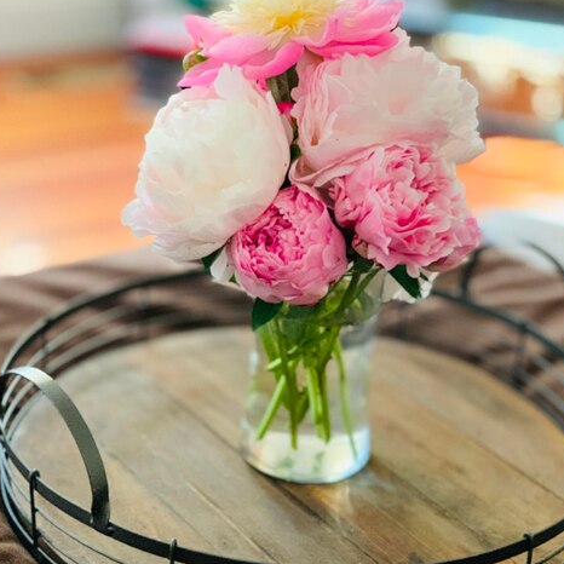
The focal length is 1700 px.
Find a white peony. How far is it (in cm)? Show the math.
Position in the image: (209, 166)
Edges: (159, 251), (255, 86)
Apparent span = sqrt((255 - 159)**2 + (251 - 86)**2) = 191 px
Real span ~ 13.5 cm
Depth = focal length * real span / apparent span = 1700 * 13.5 / 191 = 120.2 cm
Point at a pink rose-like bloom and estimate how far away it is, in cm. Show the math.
Position in the image: (276, 56)
Edges: (184, 75), (397, 19)
Apparent span = sqrt((397 - 184)**2 + (75 - 19)**2) = 220 px
Real span ~ 15.8 cm
Depth = focal length * real span / apparent span = 1700 * 15.8 / 220 = 122.1 cm
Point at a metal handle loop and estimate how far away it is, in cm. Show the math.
Position in the image: (73, 427)
Edges: (12, 368), (109, 521)
Apparent span = sqrt((109 - 12)**2 + (521 - 368)**2) = 181 px
Real span ~ 13.1 cm
Depth = focal length * real span / apparent span = 1700 * 13.1 / 181 = 123.0 cm
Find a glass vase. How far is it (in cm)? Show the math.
Position in the image: (312, 392)
Edges: (288, 479), (339, 293)
Apparent span = sqrt((339 - 288)**2 + (479 - 293)**2) = 193 px
Real span ~ 15.6 cm
Depth = focal length * real span / apparent span = 1700 * 15.6 / 193 = 137.4 cm
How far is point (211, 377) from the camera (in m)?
1.563
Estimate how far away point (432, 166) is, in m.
1.219
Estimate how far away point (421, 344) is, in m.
1.676
